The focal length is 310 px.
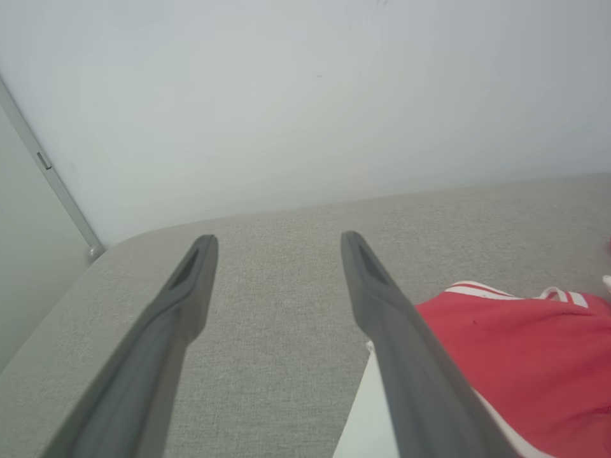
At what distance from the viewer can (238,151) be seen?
1.944ft

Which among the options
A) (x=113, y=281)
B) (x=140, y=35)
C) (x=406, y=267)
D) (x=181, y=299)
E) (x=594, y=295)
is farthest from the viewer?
(x=140, y=35)

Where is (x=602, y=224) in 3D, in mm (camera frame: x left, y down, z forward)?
(-324, -5, 336)

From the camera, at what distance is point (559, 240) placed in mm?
325

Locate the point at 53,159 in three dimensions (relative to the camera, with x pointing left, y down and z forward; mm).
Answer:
(513, -141, 603)

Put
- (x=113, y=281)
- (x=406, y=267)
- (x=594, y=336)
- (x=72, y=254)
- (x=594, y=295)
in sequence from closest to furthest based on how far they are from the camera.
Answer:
(x=594, y=336)
(x=594, y=295)
(x=406, y=267)
(x=113, y=281)
(x=72, y=254)

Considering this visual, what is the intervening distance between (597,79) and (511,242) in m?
0.435

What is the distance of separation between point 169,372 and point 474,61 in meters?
0.617

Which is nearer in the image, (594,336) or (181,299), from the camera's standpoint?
(181,299)

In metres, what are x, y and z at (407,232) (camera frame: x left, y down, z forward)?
(-0.121, 0.004, 0.374)

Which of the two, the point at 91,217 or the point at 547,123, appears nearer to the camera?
the point at 547,123

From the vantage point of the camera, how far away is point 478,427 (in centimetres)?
5.2

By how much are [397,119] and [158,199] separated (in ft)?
1.660

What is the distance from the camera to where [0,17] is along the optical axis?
18.10 inches

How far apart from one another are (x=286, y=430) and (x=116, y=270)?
325mm

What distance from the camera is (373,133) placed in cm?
57.2

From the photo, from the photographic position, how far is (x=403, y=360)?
0.065 metres

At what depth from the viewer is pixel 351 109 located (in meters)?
0.549

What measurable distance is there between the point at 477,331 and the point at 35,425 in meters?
0.356

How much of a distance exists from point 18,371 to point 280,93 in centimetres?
51.4

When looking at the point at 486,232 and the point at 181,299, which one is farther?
the point at 486,232

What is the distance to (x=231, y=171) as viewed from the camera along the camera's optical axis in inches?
24.28

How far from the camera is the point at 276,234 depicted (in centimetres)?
42.0
